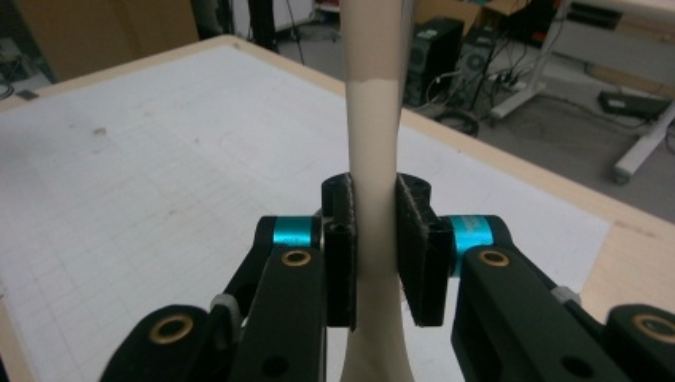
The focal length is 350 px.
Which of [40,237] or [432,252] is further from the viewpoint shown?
[40,237]

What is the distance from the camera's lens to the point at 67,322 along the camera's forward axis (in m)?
0.30

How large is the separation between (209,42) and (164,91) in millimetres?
253

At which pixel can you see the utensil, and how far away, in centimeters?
[371,120], 8.7 centimeters

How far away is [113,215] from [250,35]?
137.1 cm

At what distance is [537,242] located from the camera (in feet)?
1.23

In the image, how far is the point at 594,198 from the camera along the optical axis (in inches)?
16.95

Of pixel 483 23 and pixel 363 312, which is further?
pixel 483 23

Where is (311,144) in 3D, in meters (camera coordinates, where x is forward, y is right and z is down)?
(0.504, -0.038, -0.067)

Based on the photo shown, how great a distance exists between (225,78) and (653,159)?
1.85 m

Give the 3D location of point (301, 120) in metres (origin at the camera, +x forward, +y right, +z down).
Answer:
(0.550, -0.057, -0.112)

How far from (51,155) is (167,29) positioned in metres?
1.71

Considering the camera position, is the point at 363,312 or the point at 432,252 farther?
the point at 363,312

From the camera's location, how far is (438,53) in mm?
1735

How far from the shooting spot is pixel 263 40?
5.089 feet

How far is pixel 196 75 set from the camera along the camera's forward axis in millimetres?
670

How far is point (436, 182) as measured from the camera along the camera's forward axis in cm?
44.5

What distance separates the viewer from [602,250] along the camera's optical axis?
36.8 centimetres
